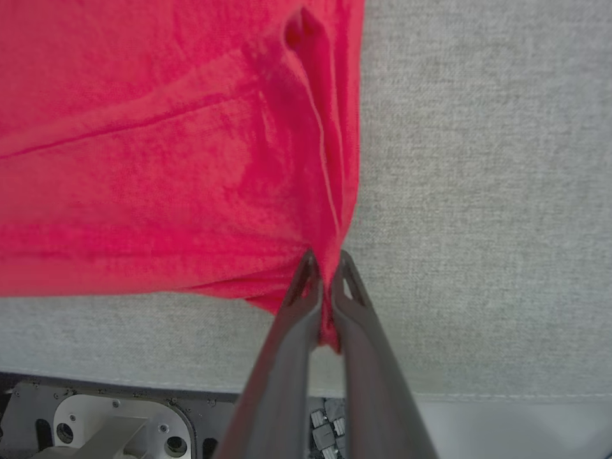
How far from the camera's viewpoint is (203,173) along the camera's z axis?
0.108 m

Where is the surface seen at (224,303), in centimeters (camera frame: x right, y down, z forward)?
(-3.2, 2.9, 12.2)

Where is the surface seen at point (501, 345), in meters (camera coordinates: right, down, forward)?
(0.074, 0.044, 0.115)

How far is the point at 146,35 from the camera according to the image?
9.9 cm

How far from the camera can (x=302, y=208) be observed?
106 mm

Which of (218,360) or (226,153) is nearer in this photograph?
(226,153)

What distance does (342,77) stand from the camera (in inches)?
3.76

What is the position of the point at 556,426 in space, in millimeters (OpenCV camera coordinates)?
(106, 83, 125)

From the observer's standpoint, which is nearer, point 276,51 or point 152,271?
point 276,51

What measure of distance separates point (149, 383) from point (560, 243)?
0.553 ft

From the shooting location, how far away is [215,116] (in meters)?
0.104

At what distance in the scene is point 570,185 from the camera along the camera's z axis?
0.329 feet

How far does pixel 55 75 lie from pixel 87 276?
7.2cm

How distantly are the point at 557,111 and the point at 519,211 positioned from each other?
34 mm

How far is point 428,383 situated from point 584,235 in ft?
0.256

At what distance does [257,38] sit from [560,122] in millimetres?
100

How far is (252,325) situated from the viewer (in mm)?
122

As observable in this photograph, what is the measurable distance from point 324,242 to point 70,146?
0.313ft

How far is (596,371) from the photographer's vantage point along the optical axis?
11.5cm

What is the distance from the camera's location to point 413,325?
0.115 meters
